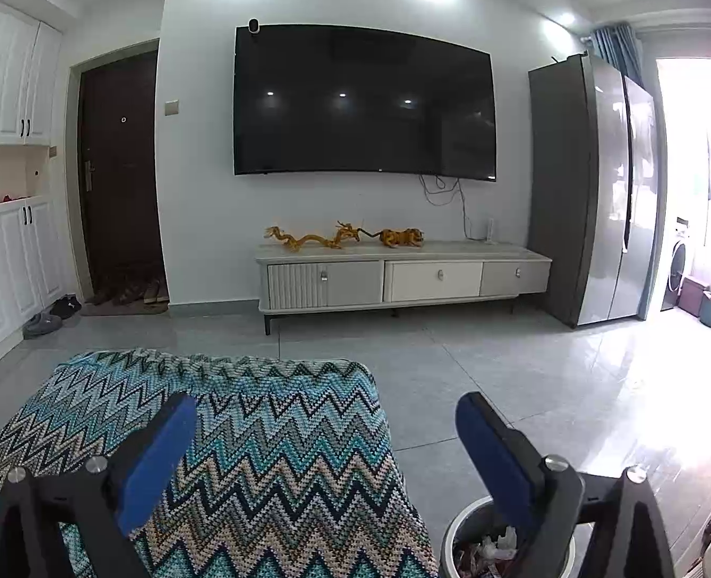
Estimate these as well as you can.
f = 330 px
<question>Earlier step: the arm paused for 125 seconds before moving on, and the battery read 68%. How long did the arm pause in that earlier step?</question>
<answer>It paused for 125 seconds.</answer>
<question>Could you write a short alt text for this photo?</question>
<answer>A robot's two grippers in a bright living room with a wall-mounted TV, a low cabinet and a zigzag-patterned cloth.</answer>
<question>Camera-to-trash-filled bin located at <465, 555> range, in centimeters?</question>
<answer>Approximately 41.8 centimeters</answer>
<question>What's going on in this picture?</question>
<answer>Two dark gripper arms with blue pads reach into a tiled living room, where there is a patterned cloth, an open bin, a long low cabinet, a big screen on the wall, a tall grey fridge and a dark door.</answer>
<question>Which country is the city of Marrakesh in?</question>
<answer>Marrakesh is in Morocco.</answer>
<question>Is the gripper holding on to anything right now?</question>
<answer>No, nothing is held.</answer>
